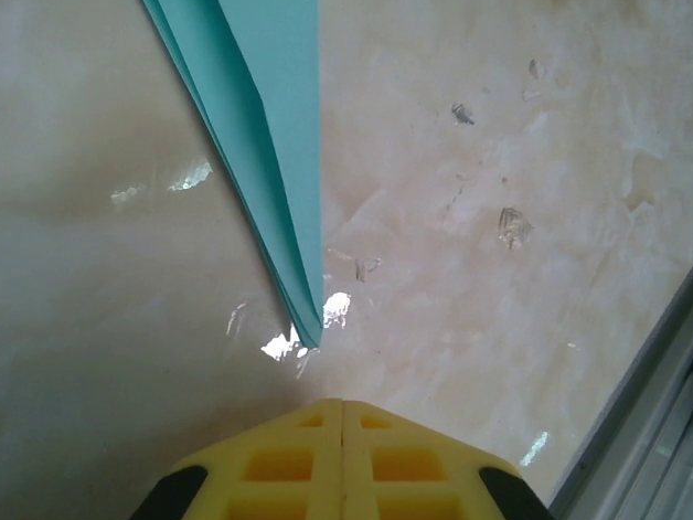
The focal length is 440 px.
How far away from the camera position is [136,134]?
7.7 cm

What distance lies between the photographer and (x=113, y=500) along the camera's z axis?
77 mm

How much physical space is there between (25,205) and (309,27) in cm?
6.7

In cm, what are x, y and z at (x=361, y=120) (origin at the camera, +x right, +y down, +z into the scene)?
(0.4, -3.4, 10.7)

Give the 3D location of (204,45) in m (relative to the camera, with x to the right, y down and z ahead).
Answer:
(-0.027, -0.041, 0.082)

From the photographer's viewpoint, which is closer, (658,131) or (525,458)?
(525,458)

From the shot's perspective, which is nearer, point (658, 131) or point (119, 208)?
point (119, 208)

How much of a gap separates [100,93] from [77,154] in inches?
0.45

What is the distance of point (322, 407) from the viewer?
0.084 metres

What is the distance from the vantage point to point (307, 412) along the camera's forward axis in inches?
3.25

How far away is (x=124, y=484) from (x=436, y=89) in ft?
0.390

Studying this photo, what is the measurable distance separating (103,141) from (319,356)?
6.2cm

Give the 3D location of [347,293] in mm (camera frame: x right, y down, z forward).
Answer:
(0, 8, 106)

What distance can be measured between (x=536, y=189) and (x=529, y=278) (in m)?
0.032

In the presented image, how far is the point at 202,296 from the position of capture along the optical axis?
85 millimetres

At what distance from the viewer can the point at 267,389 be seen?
94mm

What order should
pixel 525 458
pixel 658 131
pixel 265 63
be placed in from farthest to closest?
pixel 658 131
pixel 525 458
pixel 265 63

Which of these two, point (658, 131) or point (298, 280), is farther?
point (658, 131)

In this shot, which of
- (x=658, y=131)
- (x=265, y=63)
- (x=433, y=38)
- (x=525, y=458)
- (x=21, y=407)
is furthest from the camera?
(x=658, y=131)

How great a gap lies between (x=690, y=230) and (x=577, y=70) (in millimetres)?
147

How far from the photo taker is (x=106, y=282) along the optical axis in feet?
0.246

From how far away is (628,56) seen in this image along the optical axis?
194 mm

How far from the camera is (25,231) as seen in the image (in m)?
0.068
